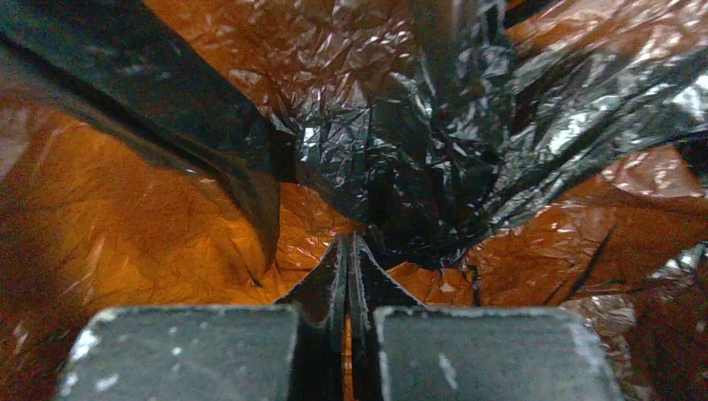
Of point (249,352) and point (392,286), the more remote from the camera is point (392,286).
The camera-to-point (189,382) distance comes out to thirty millimetres.
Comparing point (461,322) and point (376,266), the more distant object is point (376,266).
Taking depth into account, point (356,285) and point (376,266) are sixteen millimetres apart.
